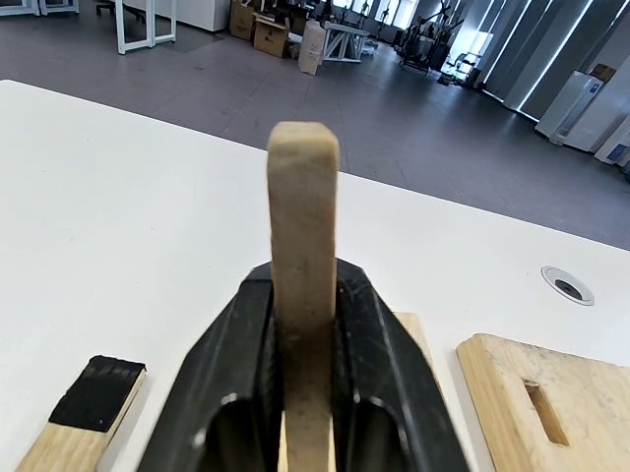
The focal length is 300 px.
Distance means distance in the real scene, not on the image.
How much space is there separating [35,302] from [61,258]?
0.117ft

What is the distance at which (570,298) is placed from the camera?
319 millimetres

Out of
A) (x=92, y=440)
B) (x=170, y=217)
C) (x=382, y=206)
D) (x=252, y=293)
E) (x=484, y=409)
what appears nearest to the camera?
(x=252, y=293)

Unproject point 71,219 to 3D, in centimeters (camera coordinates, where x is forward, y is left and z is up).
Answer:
(22.1, 18.0, 2.4)

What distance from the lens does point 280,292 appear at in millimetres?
63

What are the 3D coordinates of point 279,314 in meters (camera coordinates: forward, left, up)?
(0.064, 0.008, -0.013)

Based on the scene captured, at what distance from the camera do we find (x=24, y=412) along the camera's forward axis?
132 mm

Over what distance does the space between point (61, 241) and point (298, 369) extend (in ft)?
0.72

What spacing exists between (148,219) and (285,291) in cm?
22.2

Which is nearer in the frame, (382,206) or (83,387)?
(83,387)

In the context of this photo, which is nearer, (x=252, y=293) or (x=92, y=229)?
(x=252, y=293)

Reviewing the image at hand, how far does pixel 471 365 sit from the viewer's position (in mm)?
196

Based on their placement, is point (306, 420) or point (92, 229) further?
point (92, 229)

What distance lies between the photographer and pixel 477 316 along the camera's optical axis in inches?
10.15

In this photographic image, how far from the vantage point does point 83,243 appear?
20.8 cm

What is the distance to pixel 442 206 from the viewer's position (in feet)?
1.32

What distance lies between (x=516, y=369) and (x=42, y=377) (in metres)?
0.26

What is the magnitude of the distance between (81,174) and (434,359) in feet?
1.06

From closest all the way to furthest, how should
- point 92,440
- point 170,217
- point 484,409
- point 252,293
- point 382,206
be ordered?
point 252,293 < point 92,440 < point 484,409 < point 170,217 < point 382,206

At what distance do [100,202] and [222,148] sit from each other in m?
0.16

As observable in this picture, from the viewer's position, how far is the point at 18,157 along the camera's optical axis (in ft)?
0.83

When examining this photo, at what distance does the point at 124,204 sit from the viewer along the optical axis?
0.812 ft

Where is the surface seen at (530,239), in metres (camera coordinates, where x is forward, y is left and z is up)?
(0.399, -0.287, 0.017)
